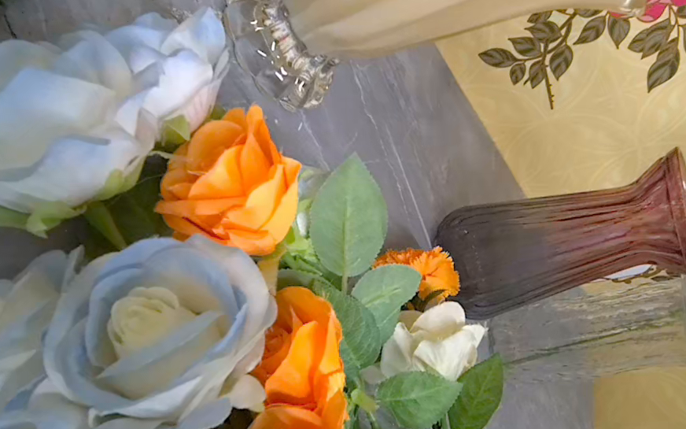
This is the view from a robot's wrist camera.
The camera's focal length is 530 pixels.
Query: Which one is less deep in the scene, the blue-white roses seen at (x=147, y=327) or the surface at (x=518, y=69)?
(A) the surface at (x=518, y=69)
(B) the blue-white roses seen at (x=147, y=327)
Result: B
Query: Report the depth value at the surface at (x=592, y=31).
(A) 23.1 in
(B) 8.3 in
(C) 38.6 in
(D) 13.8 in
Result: A
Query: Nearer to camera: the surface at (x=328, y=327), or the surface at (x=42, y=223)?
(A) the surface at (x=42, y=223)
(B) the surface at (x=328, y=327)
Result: A
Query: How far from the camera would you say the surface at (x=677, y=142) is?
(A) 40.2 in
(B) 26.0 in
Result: B
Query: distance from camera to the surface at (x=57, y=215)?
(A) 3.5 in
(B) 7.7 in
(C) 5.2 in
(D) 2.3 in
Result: B
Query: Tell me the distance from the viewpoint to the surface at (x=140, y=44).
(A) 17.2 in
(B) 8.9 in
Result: B
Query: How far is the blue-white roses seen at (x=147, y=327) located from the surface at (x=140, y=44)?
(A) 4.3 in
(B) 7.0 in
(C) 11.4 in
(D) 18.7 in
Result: A
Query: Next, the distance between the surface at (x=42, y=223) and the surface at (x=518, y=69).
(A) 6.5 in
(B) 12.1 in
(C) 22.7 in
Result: C
